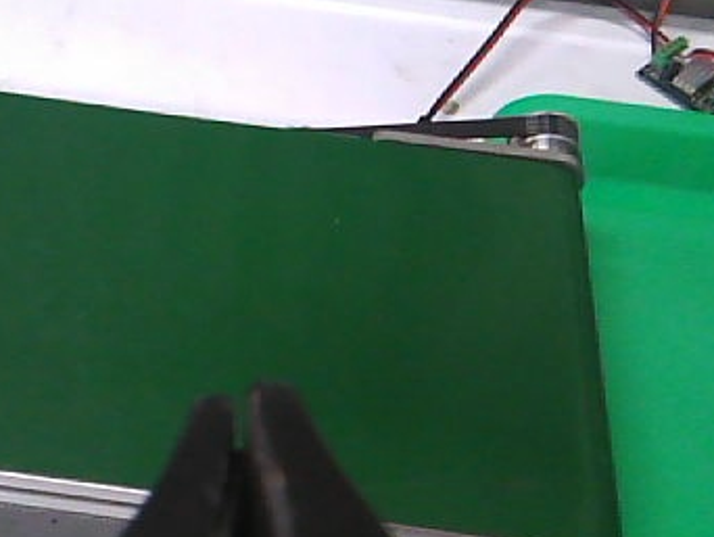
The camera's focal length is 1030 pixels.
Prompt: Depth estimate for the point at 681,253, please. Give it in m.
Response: 0.461 meters or so.

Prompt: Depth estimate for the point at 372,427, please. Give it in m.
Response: 0.315 meters or so.

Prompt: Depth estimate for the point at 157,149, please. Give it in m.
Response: 0.364 meters or so.

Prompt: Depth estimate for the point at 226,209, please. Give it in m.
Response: 0.354 meters or so.

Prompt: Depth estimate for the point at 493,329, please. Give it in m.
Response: 0.343 meters or so.

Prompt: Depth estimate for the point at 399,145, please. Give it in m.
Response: 0.384 meters or so.

